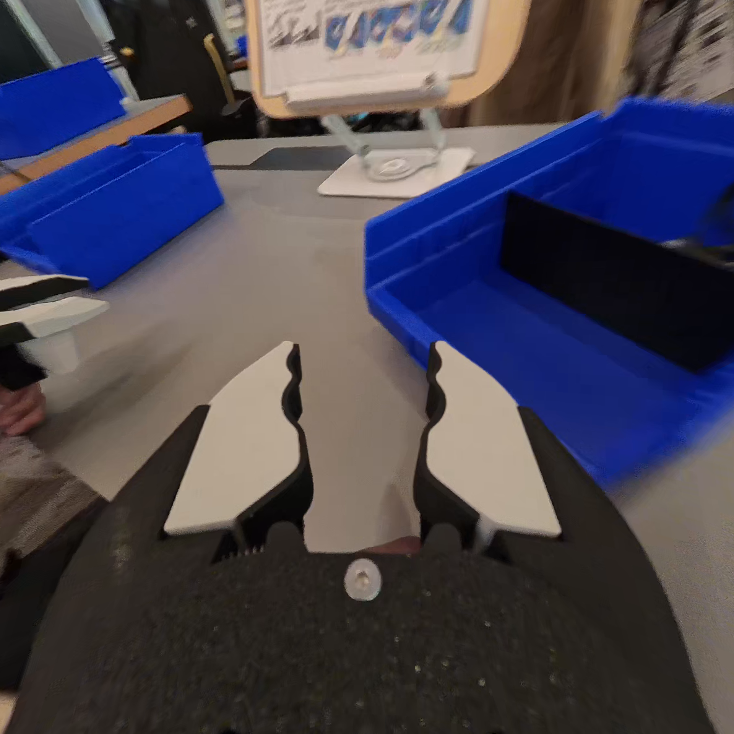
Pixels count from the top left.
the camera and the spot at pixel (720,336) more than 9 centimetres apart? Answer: Yep
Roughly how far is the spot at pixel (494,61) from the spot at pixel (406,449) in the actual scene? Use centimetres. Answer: Somewhere around 39.1 centimetres.
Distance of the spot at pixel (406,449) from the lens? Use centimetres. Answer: Depth: 22.3 centimetres.
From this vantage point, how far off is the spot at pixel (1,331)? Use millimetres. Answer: Estimated at 220 millimetres.
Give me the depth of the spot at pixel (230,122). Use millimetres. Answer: 1406 millimetres, roughly.
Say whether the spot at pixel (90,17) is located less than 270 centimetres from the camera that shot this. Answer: Yep
